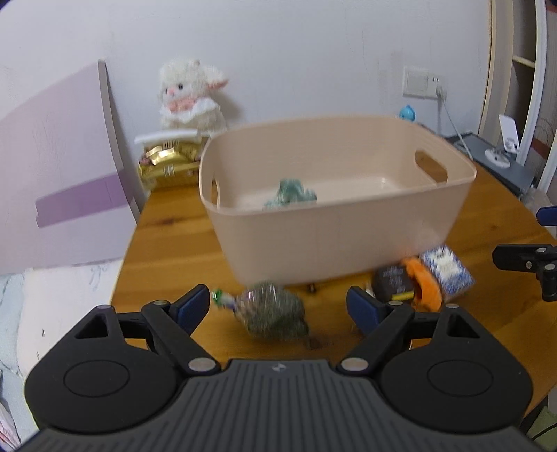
> Under 90 cm from the camera, the spot at pixel x=329, y=128? Answer in JSON.
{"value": true}
> Point to a gold foil packet, then give the depth in centimeters. Answer in JSON.
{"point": [167, 167], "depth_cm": 42.7}
> Report the depth value at the spot at pixel x=123, y=155. I need it in centimeters. Answer in JSON.
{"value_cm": 59.0}
> Is there a white plush lamb in view? Answer in JSON.
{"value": true}
> is the wooden table near x=167, y=243 behind the spot at pixel x=202, y=148 depth-wise
Answer in JSON.
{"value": false}
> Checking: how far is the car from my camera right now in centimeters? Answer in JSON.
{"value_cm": null}
